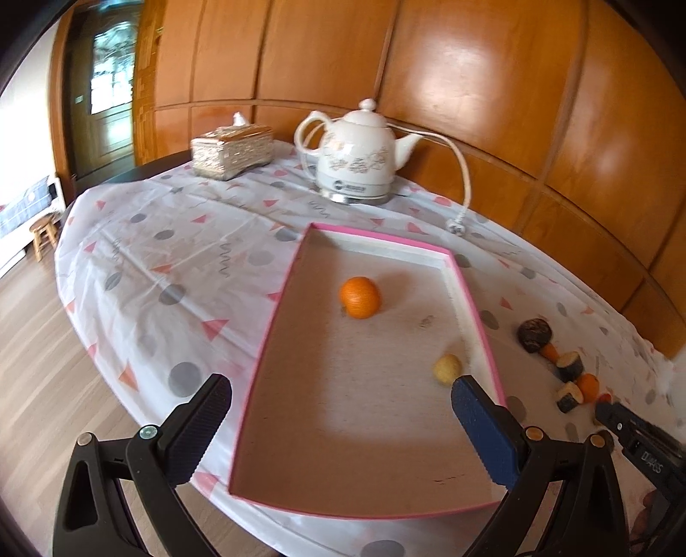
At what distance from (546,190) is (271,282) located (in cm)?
54.4

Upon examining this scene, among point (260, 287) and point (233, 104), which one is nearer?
point (260, 287)

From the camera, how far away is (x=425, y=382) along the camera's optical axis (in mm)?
207

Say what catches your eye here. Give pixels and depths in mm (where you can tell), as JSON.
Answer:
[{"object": "pink-rimmed tray", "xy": [285, 301], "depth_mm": 232}, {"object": "white kettle", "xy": [360, 159], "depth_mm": 396}, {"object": "stool", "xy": [44, 222]}, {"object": "dark fruit", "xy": [534, 334], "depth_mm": 250}, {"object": "tissue box", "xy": [232, 150], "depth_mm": 446}, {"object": "small yellowish fruit", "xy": [447, 369], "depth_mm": 198}]

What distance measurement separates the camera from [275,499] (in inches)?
4.88

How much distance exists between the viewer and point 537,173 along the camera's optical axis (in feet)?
1.22

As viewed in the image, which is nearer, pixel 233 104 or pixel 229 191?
pixel 229 191

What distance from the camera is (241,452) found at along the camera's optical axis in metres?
0.12

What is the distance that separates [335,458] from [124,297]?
0.862ft

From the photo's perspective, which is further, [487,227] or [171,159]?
[171,159]

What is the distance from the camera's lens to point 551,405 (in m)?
0.20

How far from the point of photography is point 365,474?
146mm

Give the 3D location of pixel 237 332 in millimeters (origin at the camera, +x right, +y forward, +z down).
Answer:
(-89, 215, 30)

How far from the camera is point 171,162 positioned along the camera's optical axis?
0.55m

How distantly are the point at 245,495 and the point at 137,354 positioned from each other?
15.7 centimetres

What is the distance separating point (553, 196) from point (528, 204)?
6.4 centimetres

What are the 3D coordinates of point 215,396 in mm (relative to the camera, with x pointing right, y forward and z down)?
(-49, 90, 38)

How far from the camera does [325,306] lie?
0.828 feet
